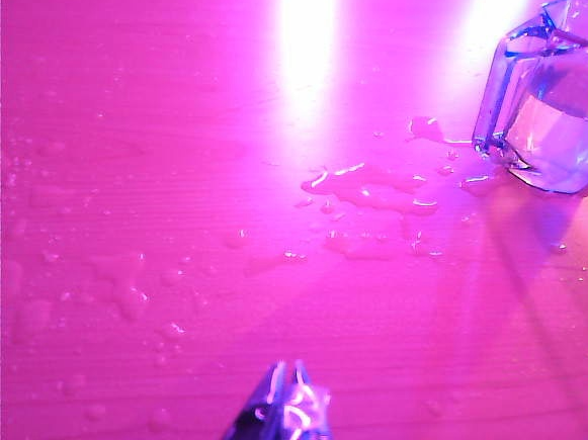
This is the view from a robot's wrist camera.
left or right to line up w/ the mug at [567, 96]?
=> right
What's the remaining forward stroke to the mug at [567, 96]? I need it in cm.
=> roughly 19.2 cm
